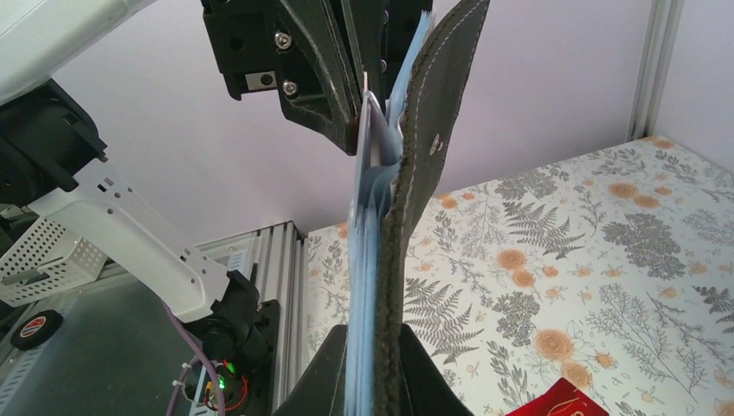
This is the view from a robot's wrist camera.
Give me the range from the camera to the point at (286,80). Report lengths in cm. Roughly 16.1 cm.
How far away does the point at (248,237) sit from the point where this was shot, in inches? I'd say 30.6 in.
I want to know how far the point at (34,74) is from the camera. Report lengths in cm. Roughly 26.8 cm from the viewpoint.
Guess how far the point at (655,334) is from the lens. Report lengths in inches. Its depth is about 16.8 in.
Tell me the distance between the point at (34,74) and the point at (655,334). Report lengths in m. The distance is about 0.645 m.
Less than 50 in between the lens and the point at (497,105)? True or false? true
